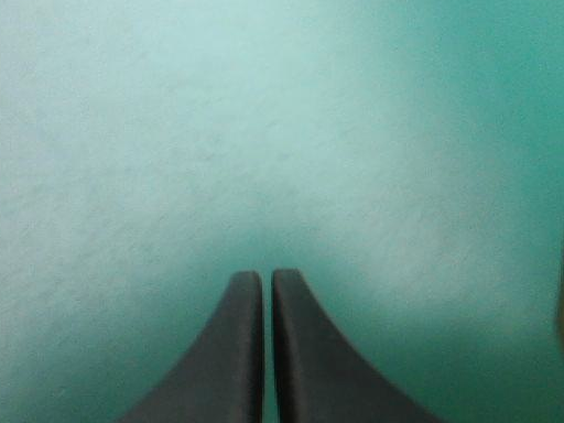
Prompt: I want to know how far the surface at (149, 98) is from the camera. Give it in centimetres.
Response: 33.2 centimetres

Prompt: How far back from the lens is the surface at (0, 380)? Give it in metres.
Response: 0.251 metres

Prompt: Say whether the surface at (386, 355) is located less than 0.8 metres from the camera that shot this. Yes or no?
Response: yes

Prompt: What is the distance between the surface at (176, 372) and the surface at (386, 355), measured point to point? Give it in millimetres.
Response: 275 millimetres

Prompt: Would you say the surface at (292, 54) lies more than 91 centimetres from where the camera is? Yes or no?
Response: no

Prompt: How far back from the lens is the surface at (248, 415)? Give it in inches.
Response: 2.7 inches

